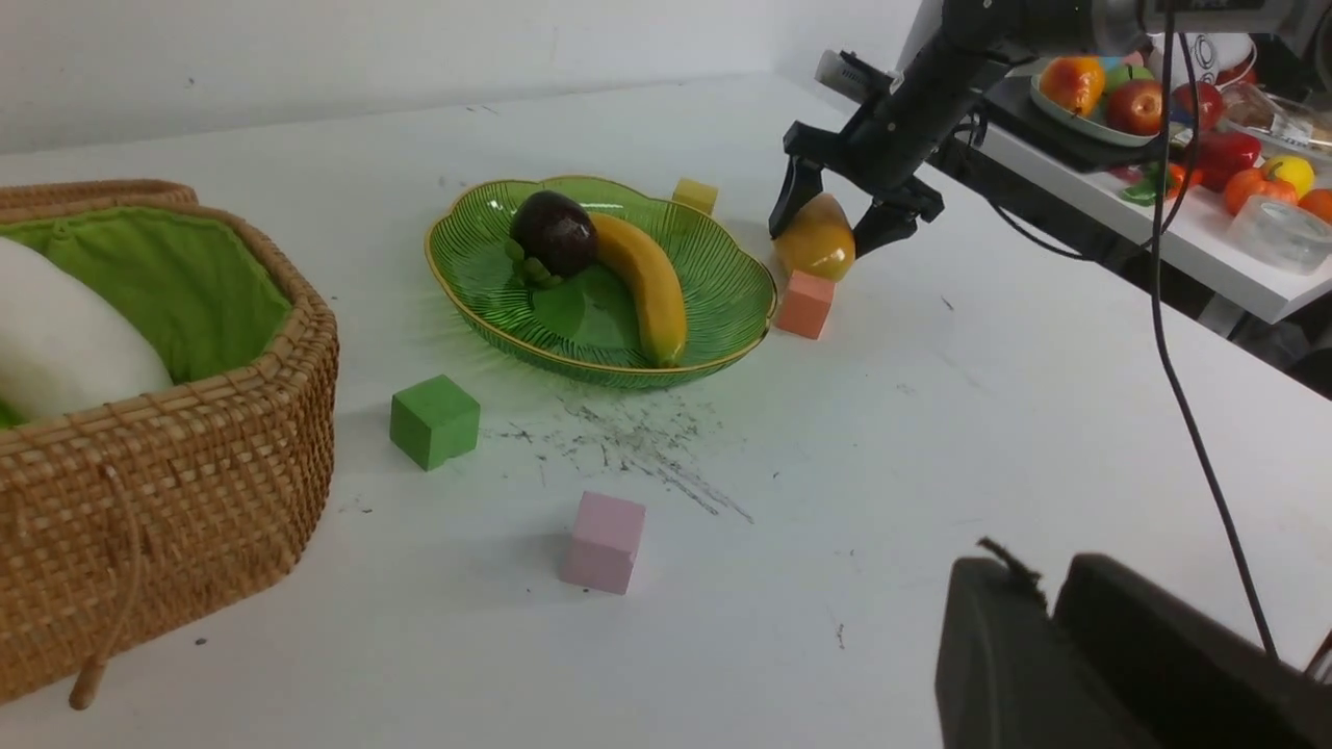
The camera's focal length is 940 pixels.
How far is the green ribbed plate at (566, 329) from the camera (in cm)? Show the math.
True span ≈ 24.8 cm
Edge pixels: (432, 227), (763, 336)
Span in pixels = √((763 - 432)² + (336 - 227)²) = 348 px
Distance from the camera = focal length × true span / span in pixels = 940 × 24.8 / 348 = 67.0 cm
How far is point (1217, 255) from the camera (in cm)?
110.6
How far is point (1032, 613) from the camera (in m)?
0.100
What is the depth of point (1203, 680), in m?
0.089
